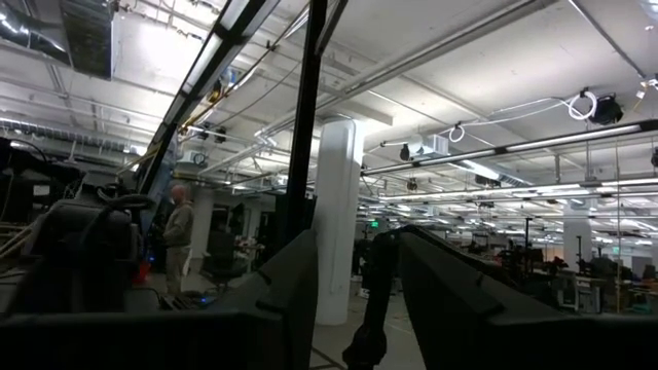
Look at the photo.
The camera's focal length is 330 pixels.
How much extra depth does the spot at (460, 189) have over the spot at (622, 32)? That's about 8.9 feet.
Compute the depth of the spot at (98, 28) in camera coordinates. Roughly 7.5 feet from the viewpoint.
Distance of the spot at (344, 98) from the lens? Roughly 10.8 feet.
